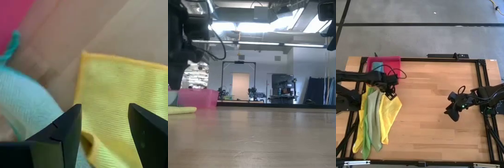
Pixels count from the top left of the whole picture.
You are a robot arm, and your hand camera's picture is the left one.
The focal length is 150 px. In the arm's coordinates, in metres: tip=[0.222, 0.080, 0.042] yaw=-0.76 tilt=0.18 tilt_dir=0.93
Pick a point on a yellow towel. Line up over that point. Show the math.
Yellow towel: pixel (149, 93)
Where the gripper would land: (100, 95)
Error right in the picture ≈ 0.052 m
Error up in the picture ≈ 0.002 m
Picture right, in the arm's axes = (cos(yaw), sin(yaw)) = (cos(-0.76), sin(-0.76)) = (0.725, -0.689)
Picture up, in the arm's axes = (-sin(yaw), cos(yaw)) = (0.689, 0.725)
Move = error right × picture right + error up × picture up = 0.052 × (0.725, -0.689) + 0.002 × (0.689, 0.725) = (0.039, -0.034) m
Target = tip + move = (0.222, 0.080) + (0.039, -0.034) = (0.261, 0.046) m
Distance to move = √(0.039² + (-0.034)²) = 0.052 m
Lined up before the move (within 0.02 m)? 0.052 ≥ 0.02, so no
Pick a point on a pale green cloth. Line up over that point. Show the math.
Pale green cloth: pixel (14, 93)
Where the gripper would land: (100, 95)
Error right in the picture ≈ -0.079 m
Error up in the picture ≈ 0.008 m
Picture right, in the arm's axes = (cos(yaw), sin(yaw)) = (cos(-0.76), sin(-0.76)) = (0.725, -0.689)
Picture up, in the arm's axes = (-sin(yaw), cos(yaw)) = (0.689, 0.725)
Move = error right × picture right + error up × picture up = -0.079 × (0.725, -0.689) + 0.008 × (0.689, 0.725) = (-0.052, 0.060) m
Target = tip + move = (0.222, 0.080) + (-0.052, 0.060) = (0.170, 0.140) m
Distance to move = √((-0.052)² + 0.060²) = 0.079 m
Lined up before the move (within 0.02 m)? 0.079 ≥ 0.02, so no
